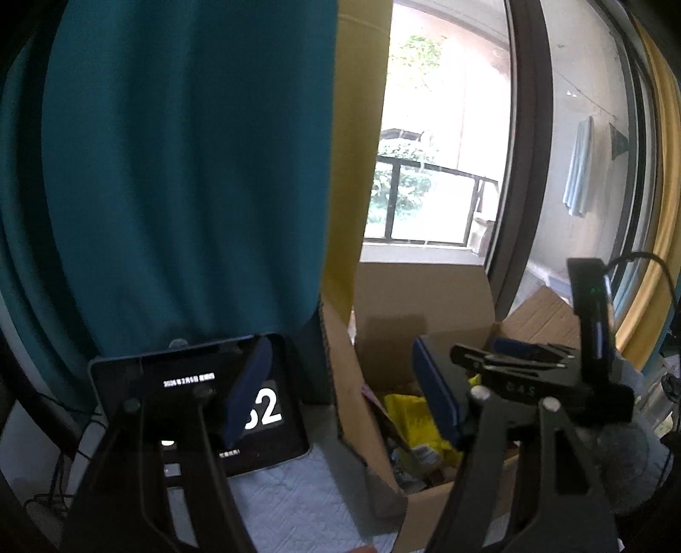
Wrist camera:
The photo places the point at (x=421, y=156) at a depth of 1.78 m.
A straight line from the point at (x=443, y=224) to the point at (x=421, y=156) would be 0.60 m long.
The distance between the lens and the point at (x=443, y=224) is 2.03 m.
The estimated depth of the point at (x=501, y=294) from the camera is 0.45 m.
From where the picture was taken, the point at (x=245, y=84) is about 0.14 m away.
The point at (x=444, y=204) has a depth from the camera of 1.94 m.
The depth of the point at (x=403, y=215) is 1.92 m.
